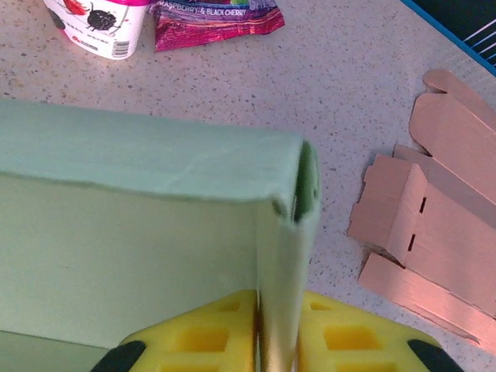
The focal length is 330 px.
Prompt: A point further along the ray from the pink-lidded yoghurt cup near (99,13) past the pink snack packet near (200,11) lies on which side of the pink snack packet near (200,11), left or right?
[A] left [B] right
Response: B

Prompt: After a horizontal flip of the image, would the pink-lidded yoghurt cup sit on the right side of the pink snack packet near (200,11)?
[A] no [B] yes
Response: B

